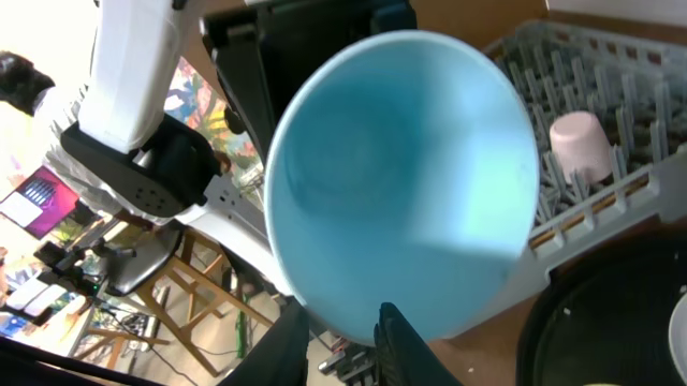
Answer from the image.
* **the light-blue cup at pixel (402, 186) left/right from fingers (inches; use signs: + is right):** 1.1
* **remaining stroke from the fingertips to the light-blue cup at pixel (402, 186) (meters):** 0.069
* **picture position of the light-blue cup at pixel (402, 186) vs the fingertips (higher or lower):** higher
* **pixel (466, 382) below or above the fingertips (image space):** below
